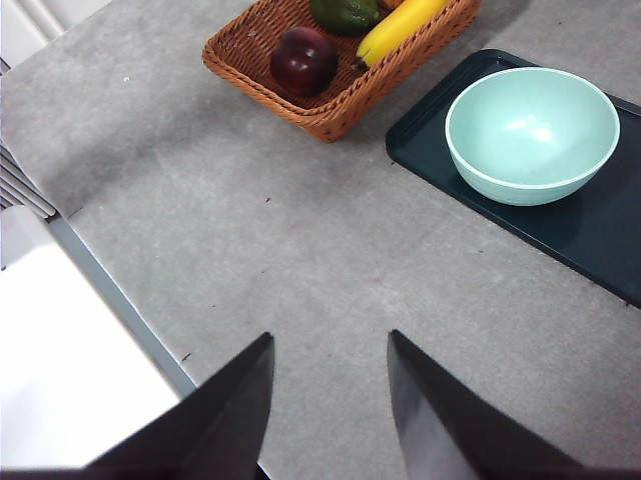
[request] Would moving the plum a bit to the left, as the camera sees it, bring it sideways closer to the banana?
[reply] No.
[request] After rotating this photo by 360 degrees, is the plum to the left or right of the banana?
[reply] Left.
